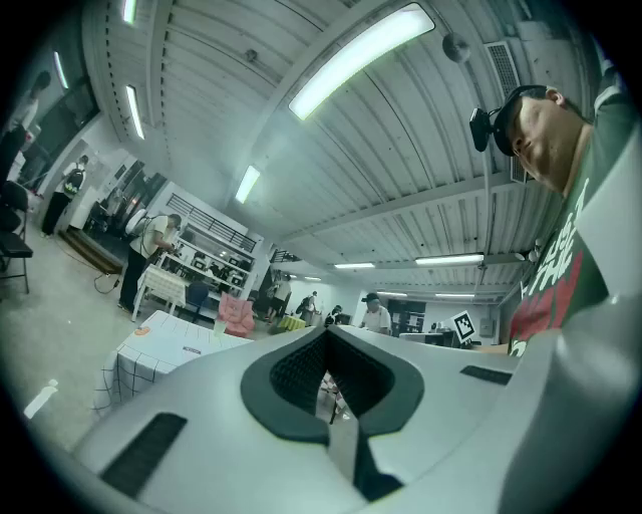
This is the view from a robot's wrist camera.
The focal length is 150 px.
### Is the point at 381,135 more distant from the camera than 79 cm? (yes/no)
yes

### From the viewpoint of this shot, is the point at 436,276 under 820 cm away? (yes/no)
yes

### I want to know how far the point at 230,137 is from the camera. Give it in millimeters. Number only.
1716

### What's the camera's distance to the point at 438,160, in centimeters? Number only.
128.4

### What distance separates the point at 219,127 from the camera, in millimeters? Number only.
1569

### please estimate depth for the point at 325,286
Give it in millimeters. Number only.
5537

